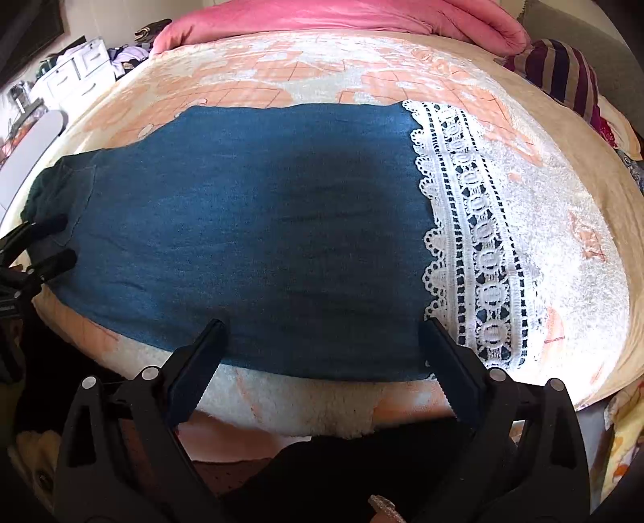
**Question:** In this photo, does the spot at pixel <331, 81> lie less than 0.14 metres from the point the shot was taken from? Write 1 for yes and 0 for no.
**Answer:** 0

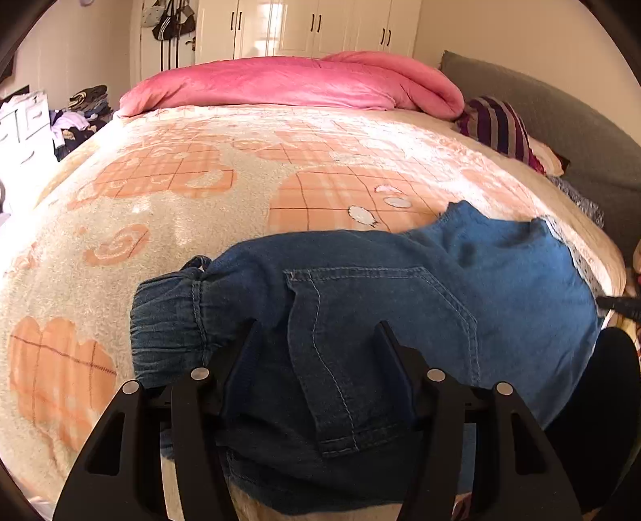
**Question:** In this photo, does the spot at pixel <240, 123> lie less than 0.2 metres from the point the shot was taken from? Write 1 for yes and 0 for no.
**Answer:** 0

